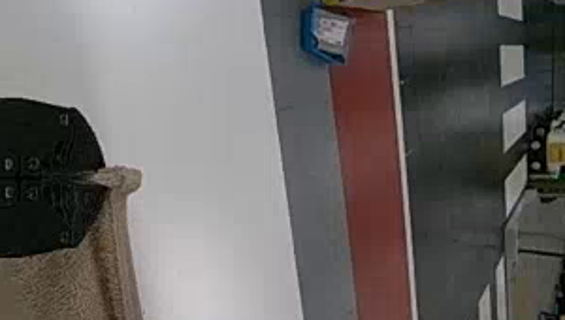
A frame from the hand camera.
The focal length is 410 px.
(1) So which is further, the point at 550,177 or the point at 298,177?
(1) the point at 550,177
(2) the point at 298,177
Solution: 1
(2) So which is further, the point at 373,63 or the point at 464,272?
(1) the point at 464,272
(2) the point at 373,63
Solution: 1
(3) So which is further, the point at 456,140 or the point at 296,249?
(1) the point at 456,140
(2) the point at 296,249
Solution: 1
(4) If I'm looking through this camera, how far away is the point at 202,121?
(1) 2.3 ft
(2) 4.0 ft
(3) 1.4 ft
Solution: 3
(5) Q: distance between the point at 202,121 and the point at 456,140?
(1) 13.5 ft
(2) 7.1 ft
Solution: 1
